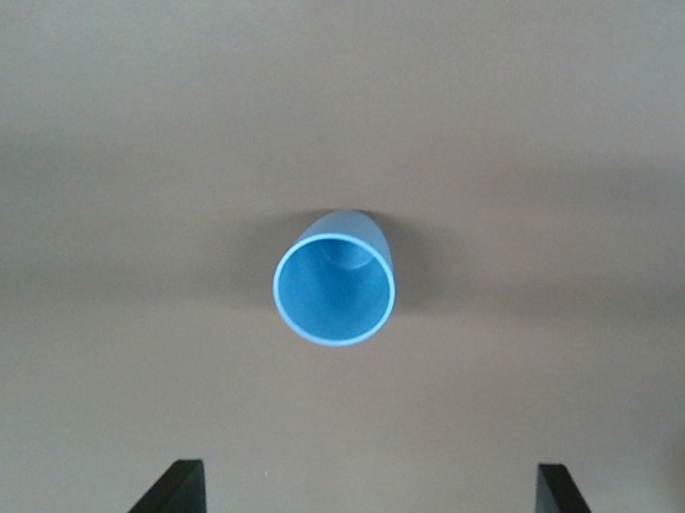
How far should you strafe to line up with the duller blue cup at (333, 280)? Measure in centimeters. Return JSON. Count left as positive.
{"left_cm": 5.0}

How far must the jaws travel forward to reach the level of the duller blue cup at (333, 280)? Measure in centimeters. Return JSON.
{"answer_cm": 28.8}

